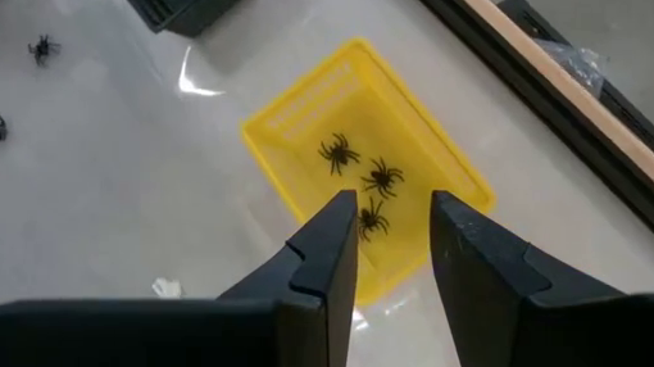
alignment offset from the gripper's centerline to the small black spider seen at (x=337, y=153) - left by 0.03 meters and down by 0.07 meters
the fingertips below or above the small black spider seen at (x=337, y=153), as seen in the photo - below
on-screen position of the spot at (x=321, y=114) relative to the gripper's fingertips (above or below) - above
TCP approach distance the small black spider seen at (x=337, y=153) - 0.22 meters
